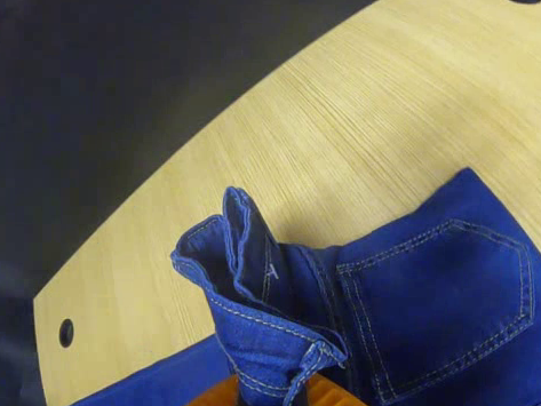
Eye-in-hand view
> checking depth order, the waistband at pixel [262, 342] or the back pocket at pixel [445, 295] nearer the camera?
The waistband
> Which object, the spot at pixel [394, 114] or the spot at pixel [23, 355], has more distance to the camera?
The spot at pixel [23, 355]
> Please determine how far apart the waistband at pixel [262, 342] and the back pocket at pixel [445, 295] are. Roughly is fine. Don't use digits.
Fourteen centimetres
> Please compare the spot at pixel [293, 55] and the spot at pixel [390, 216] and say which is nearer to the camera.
The spot at pixel [390, 216]
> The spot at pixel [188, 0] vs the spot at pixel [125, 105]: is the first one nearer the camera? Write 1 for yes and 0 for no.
1
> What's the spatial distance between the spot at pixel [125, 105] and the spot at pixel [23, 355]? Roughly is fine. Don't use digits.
Sixty-three centimetres
